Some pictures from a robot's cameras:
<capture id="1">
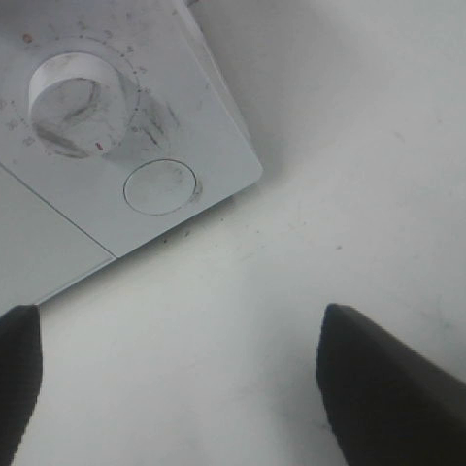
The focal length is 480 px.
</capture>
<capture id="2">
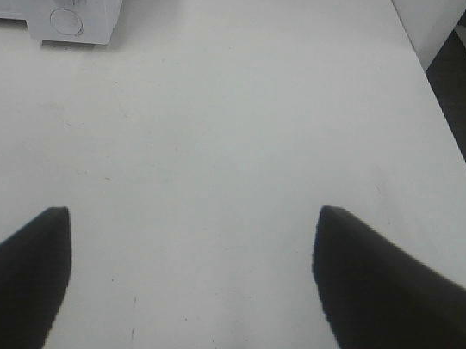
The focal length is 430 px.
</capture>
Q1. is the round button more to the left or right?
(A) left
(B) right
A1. (A)

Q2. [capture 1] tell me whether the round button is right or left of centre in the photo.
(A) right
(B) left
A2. (B)

